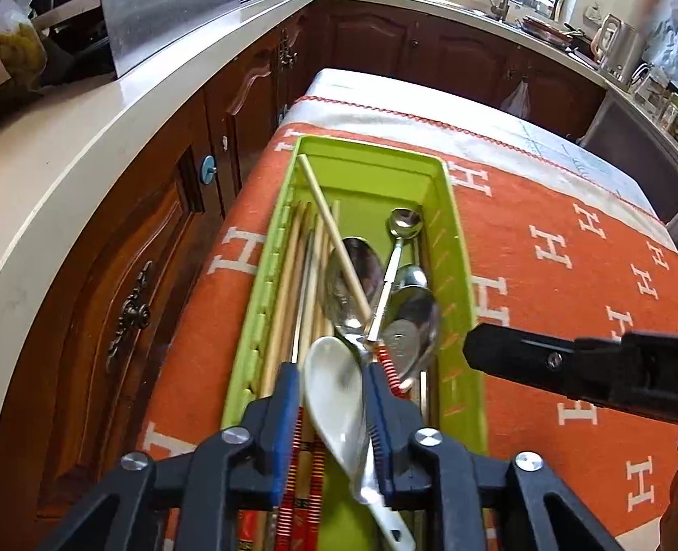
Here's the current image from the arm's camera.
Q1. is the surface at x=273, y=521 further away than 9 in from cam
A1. no

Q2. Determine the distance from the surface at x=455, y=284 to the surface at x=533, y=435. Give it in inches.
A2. 4.6 in

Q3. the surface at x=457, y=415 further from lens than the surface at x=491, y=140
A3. no

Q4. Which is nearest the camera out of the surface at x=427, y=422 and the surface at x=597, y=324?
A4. the surface at x=427, y=422

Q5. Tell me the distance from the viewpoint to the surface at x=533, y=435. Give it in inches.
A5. 6.9 in

